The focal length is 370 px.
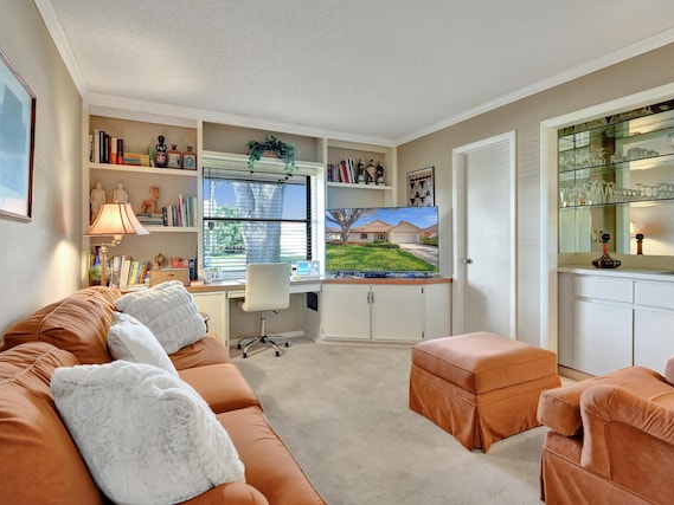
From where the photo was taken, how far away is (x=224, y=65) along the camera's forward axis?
9.31 feet

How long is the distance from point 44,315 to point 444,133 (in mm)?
3972

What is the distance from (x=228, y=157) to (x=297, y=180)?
0.93 m

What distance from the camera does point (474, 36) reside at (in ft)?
7.96

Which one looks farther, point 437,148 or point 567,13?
point 437,148

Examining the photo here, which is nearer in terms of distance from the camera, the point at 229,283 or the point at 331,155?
the point at 229,283

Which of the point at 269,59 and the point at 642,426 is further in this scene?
the point at 269,59

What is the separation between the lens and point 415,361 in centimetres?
250

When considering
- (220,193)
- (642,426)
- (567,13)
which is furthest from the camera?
(220,193)

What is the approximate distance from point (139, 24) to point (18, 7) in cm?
70

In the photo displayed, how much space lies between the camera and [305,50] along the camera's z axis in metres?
2.60

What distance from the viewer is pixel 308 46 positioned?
2.56 meters

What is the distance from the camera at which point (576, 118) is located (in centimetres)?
297

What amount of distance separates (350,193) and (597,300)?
9.78 ft

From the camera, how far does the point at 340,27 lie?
7.68ft

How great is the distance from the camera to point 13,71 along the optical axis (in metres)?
1.56

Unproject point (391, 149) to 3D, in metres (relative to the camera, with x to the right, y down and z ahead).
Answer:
(0.73, -1.38, 5.02)

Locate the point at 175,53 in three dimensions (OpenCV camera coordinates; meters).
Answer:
(-1.14, -1.41, 2.66)

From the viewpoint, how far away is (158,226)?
11.9 feet

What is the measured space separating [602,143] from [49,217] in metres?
4.17

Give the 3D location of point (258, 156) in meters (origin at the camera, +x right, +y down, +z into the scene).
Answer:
(-0.85, -1.05, 4.09)

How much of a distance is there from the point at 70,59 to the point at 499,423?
3.68 metres

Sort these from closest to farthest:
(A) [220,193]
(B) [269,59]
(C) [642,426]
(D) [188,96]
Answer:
(C) [642,426] < (B) [269,59] < (D) [188,96] < (A) [220,193]
